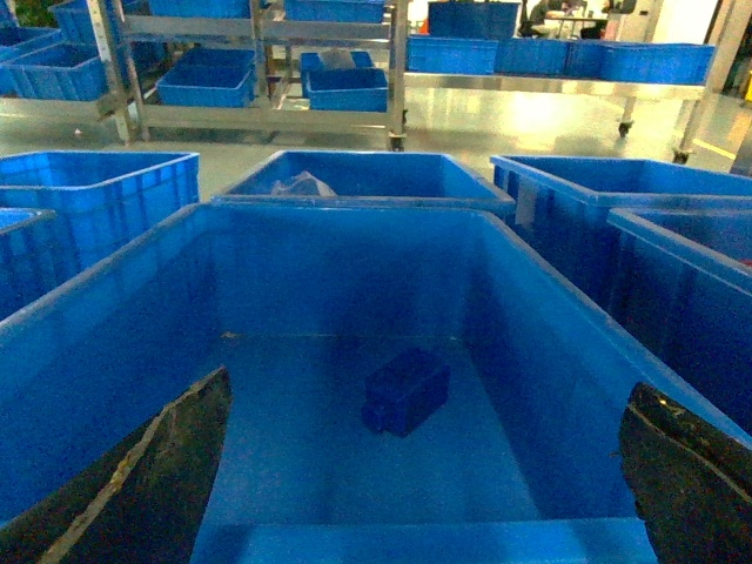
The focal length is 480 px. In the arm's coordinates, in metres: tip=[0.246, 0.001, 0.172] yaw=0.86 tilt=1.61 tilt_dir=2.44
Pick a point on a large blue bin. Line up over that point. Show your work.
Large blue bin: pixel (129, 341)
Where the gripper would land: below the image
Error right in the image ≈ -0.195 m
Error up in the image ≈ 0.212 m
Image right, in the arm's axes = (cos(yaw), sin(yaw)) = (cos(0.86), sin(0.86)) = (0.652, 0.758)
Image up, in the arm's axes = (-sin(yaw), cos(yaw)) = (-0.758, 0.652)
Move = error right · image right + error up · image up = -0.195 · (0.652, 0.758) + 0.212 · (-0.758, 0.652) = (-0.288, -0.010) m
Target = tip + move = (0.246, 0.001) + (-0.288, -0.010) = (-0.042, -0.009) m
Distance to move = √((-0.288)² + (-0.010)²) = 0.288 m
Lined up already (within 0.02 m)? 0.288 ≥ 0.02, so no
